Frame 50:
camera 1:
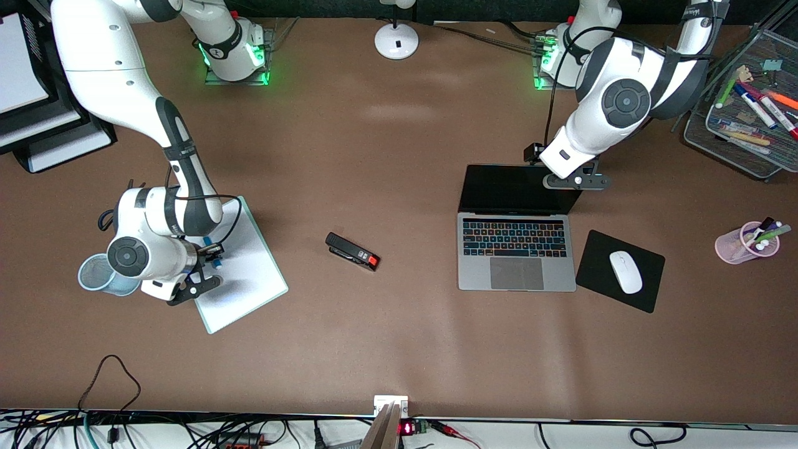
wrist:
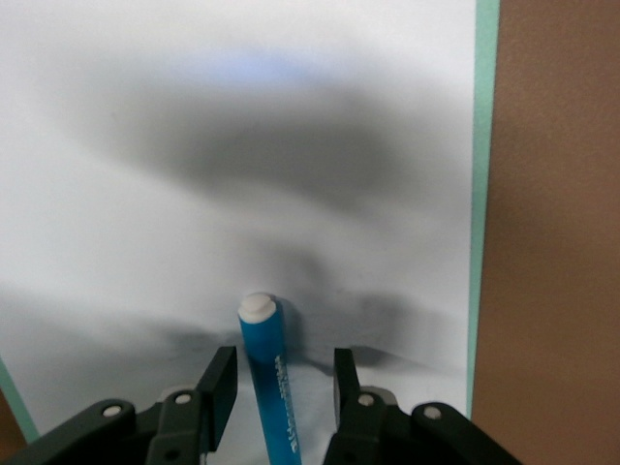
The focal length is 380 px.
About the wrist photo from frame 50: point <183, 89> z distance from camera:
13.0 centimetres
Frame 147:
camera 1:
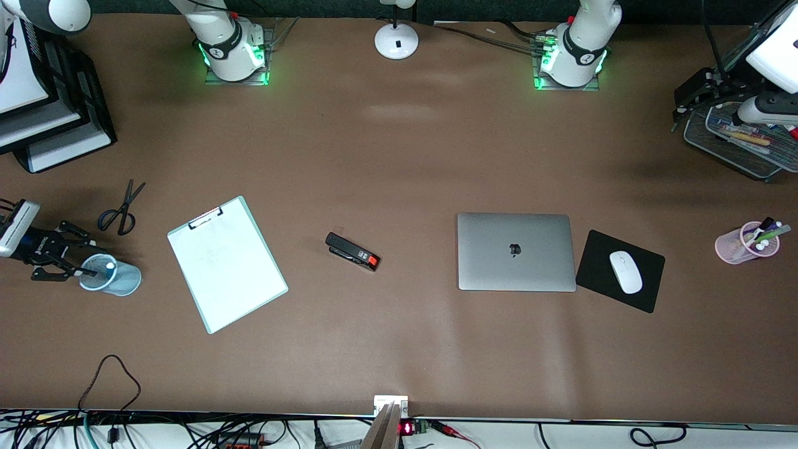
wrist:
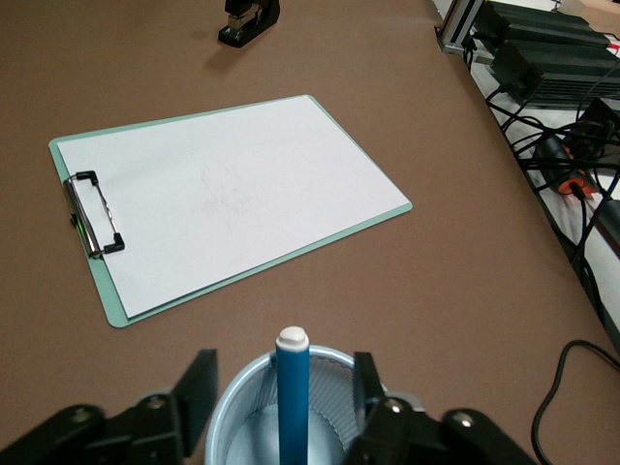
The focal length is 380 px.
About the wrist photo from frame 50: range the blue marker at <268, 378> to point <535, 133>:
13.7 centimetres
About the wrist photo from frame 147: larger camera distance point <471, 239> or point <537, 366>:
point <471, 239>
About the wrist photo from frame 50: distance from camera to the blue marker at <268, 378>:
15.2 centimetres
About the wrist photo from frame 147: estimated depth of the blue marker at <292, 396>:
16.9 centimetres
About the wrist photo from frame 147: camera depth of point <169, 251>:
31.3 centimetres
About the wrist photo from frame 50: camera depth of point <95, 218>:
14.7 centimetres
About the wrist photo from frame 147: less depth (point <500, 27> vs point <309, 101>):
point <309, 101>
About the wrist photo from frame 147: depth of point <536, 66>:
60.3 centimetres
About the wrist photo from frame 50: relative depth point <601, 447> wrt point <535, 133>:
5.0 centimetres
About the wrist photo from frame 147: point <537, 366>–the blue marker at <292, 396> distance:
25.5 centimetres
